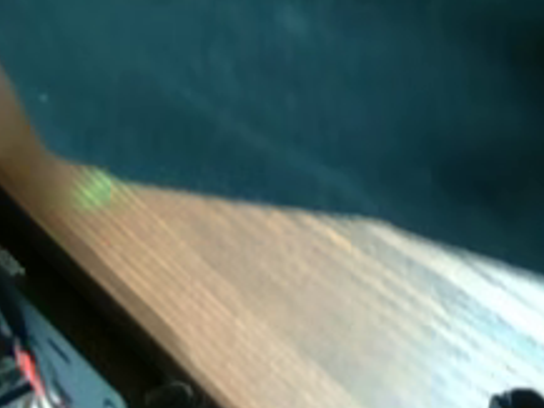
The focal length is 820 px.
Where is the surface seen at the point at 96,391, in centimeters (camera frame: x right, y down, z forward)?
(-7.3, 7.9, 36.1)

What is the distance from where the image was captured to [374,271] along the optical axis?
22.3cm

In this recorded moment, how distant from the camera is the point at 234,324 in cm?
29.9

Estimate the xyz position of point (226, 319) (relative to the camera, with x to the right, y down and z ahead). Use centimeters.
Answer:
(-1.5, 4.1, 30.2)

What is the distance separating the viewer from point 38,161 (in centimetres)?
34.7

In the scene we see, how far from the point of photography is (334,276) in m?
0.24

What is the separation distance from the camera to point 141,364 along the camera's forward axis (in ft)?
1.18

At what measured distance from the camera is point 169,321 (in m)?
0.34

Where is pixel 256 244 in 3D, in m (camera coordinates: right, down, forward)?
(-0.004, 0.012, 0.258)

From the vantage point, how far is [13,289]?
371mm

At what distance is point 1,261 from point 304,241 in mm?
185

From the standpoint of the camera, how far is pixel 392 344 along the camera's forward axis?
0.23 m

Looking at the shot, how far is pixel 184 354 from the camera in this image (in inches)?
13.56
